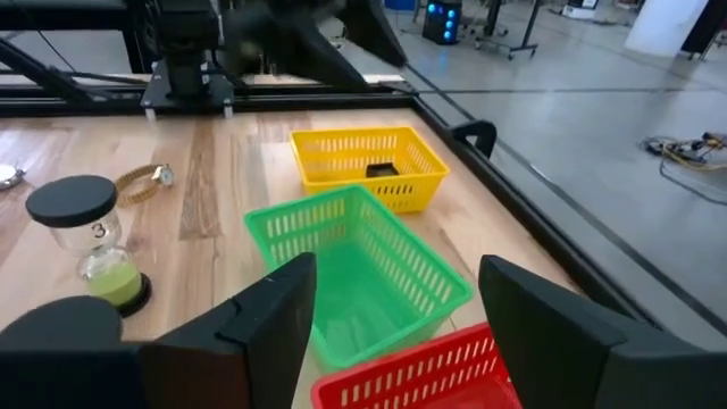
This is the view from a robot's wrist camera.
Would moving the small hourglass left or right bring it to the horizontal centre of the image?
Answer: Right
Is the green tray located at (390, 293) situated farther than 10 cm from the tips of the gripper's fingers, straight-line? Answer yes or no.
Answer: Yes
Seen in this image, does the gripper lie right or left of the red tray located at (445, 374)?
Answer: Left
From the red tray located at (445, 374), is the yellow tray located at (334, 152) down or up in the frame?
Answer: Up
are your jaws right of the yellow tray located at (334, 152)? Answer yes or no.
Answer: Yes
To get the small hourglass to the red tray located at (445, 374), which way does it have to go in the frame: down or up?
Answer: Down
Would carrying the yellow tray located at (334, 152) to the small hourglass move it farther from the camera or closer to the camera?
Answer: Closer
